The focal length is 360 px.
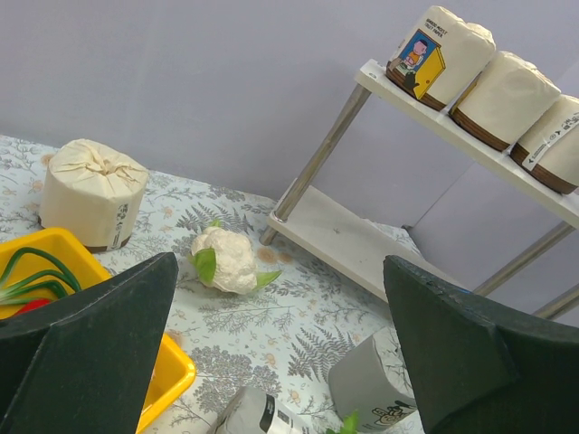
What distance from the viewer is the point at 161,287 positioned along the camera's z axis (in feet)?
0.436

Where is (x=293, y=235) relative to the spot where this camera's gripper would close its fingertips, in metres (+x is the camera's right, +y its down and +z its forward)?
(0.021, 0.009, 0.487)

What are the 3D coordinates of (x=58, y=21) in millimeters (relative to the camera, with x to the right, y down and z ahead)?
(-320, -284, 500)

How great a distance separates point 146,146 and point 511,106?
1.996ft

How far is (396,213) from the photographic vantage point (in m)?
1.003

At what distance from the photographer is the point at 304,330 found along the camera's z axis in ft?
1.871

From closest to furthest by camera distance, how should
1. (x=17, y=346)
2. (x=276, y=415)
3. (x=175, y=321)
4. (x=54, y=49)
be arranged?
1. (x=17, y=346)
2. (x=276, y=415)
3. (x=175, y=321)
4. (x=54, y=49)

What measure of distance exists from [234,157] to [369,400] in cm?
50.3

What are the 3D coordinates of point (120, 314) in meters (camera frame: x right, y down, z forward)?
(-0.046, 0.027, 0.100)

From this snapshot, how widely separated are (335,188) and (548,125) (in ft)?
1.468

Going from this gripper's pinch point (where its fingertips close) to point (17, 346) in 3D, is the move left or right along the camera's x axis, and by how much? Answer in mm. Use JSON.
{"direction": "left", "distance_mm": 45}

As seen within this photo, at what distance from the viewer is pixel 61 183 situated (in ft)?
1.350

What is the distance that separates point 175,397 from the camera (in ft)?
1.135

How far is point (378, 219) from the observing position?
1000 mm

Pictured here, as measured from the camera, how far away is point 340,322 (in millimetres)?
622

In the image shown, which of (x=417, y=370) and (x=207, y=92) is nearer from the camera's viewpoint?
(x=417, y=370)

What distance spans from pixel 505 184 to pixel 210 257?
2.474 ft

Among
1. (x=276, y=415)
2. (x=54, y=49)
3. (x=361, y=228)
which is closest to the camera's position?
(x=276, y=415)

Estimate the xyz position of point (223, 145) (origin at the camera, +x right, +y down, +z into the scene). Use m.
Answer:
(-0.116, -0.150, 0.706)

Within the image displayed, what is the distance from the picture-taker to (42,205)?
0.449 meters

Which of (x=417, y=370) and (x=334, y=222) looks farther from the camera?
(x=334, y=222)

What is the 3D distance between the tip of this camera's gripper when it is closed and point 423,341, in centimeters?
6.3

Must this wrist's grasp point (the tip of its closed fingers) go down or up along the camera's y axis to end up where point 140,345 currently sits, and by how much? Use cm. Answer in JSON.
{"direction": "down", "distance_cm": 2.3}

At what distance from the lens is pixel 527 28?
2.342 feet

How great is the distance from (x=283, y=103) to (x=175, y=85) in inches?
7.90

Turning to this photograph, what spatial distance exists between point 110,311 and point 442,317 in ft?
0.295

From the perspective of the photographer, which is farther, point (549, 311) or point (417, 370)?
point (549, 311)
